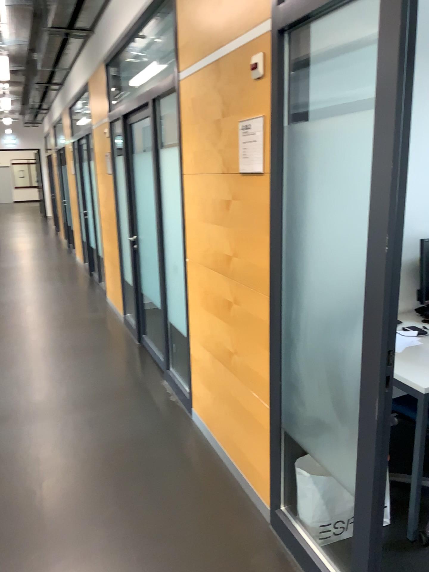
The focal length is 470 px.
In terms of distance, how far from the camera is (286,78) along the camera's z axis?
1742 millimetres

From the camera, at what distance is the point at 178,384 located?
3.45 meters

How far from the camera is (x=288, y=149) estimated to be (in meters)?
1.79

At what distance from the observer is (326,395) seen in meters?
1.69

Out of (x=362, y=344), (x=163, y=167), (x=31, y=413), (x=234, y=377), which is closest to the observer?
(x=362, y=344)

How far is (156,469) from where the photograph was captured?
8.51 ft

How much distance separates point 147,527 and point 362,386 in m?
1.33

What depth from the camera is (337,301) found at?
1.55 metres

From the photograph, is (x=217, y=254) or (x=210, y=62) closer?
(x=210, y=62)

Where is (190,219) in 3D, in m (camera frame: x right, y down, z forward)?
(-0.12, -0.32, 2.48)

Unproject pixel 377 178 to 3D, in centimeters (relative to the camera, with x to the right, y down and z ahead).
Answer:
(43, -26, 124)

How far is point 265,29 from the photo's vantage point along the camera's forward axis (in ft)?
5.82

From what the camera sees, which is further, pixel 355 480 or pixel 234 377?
pixel 234 377

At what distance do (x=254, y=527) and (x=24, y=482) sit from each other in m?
1.24

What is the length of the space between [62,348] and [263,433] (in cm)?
267

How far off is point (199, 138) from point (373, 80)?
2.78 feet

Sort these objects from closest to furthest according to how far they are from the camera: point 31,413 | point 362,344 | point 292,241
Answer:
1. point 362,344
2. point 292,241
3. point 31,413

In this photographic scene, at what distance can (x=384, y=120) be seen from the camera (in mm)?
1208

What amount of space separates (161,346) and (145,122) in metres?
1.71

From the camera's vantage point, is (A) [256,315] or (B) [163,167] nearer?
(A) [256,315]

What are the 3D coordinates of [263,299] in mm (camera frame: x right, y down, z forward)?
(219, 86, 2076)

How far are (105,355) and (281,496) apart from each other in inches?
96.4

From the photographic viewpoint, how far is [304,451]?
2.03 m
